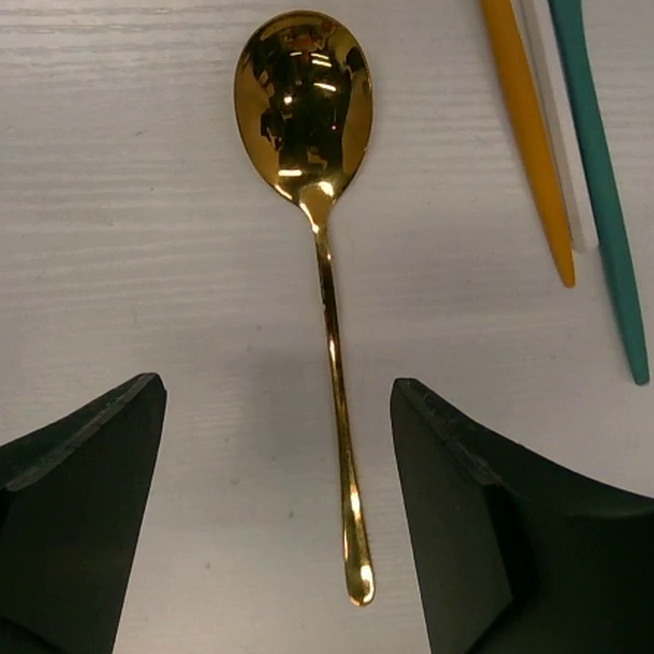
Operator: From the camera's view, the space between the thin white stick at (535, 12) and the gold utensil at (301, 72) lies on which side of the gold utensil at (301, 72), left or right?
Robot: Right
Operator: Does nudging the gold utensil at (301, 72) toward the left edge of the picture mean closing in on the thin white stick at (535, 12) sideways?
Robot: No
